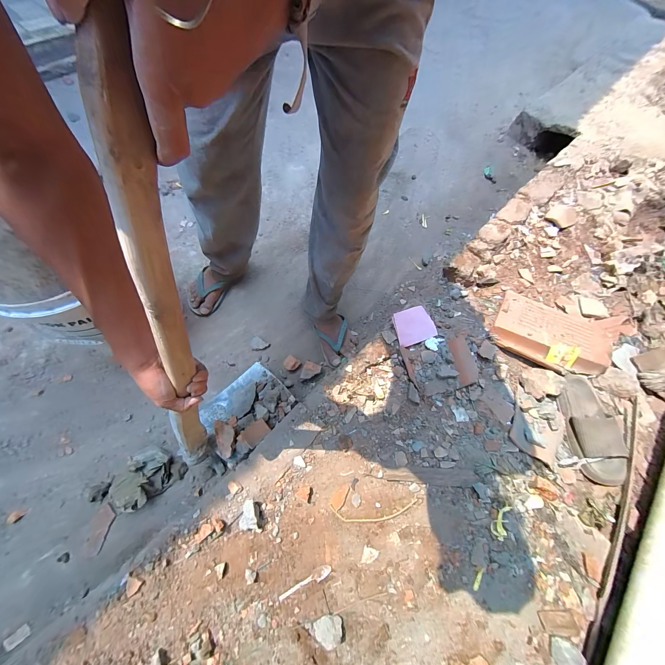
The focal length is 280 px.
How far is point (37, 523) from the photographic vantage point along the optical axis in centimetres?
64.5

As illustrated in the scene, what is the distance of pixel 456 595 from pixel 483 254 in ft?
2.910

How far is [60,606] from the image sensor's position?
58.5 centimetres

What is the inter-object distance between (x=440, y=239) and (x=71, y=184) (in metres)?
1.114

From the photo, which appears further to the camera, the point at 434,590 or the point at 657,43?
the point at 657,43

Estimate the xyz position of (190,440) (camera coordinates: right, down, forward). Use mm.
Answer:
(-286, 217, 563)

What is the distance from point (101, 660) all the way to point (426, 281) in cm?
117.7

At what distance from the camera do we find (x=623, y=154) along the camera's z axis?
104.9 centimetres

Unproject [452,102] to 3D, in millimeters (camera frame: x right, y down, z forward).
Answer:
(645, -1229, 1498)

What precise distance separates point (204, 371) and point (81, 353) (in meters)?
0.652

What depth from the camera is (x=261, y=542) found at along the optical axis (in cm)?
59.4

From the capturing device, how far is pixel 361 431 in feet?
2.294

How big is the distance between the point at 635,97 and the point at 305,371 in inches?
77.44

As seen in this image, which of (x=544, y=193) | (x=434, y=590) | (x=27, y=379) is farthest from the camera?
(x=544, y=193)

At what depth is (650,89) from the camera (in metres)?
1.331

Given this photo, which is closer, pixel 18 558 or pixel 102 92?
pixel 102 92

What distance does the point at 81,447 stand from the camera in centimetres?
72.3

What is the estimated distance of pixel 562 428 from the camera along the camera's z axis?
695 mm

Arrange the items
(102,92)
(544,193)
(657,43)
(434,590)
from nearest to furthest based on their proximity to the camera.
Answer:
1. (102,92)
2. (434,590)
3. (544,193)
4. (657,43)

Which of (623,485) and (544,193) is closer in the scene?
(623,485)

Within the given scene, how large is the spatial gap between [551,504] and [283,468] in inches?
23.92

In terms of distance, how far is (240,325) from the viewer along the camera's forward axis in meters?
0.912

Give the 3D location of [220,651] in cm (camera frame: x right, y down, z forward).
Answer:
(-20.6, 58.6, 51.4)
